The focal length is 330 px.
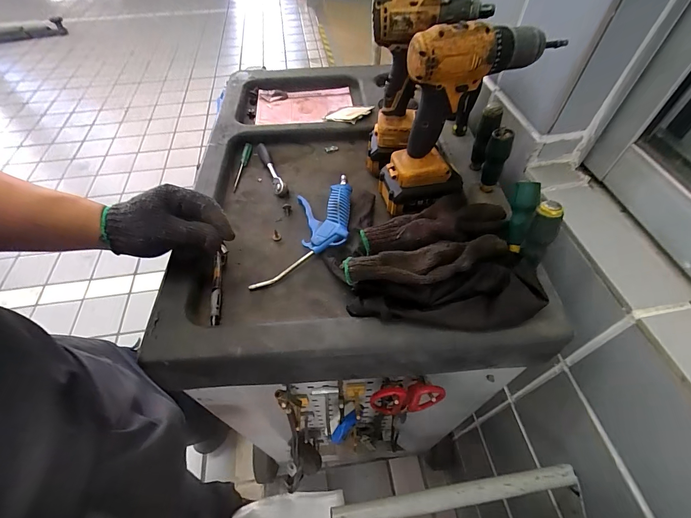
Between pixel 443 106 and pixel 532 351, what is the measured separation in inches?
11.90

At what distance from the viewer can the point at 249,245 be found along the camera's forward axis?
482mm

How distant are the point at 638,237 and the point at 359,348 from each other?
16.04 inches

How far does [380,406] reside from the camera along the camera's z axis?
52.0 cm

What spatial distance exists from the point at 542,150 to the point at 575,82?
4.00 inches

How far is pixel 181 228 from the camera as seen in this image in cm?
37.8

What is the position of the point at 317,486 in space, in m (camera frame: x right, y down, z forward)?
(-0.093, 0.758, 1.104)

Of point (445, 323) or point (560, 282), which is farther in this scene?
point (560, 282)

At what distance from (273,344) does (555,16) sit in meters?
0.896

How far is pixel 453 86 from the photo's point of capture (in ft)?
1.253

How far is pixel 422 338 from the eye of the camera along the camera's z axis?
362 millimetres

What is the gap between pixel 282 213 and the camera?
520mm

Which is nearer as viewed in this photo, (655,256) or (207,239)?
(207,239)

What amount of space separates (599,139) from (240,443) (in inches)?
51.50

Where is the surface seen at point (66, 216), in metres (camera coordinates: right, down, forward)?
(-0.300, -0.046, 0.357)

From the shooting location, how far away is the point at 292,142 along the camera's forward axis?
0.624 metres

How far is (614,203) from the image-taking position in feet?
1.581

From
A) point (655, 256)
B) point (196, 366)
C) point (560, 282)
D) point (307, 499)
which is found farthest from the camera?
point (307, 499)

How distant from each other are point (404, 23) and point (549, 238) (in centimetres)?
30.6

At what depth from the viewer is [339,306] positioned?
41.6 cm

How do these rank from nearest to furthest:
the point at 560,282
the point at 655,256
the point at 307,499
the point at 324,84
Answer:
the point at 655,256 < the point at 560,282 < the point at 324,84 < the point at 307,499

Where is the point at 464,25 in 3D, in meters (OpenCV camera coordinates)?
(0.125, -0.246, 0.349)

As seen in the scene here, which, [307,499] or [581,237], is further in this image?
[307,499]
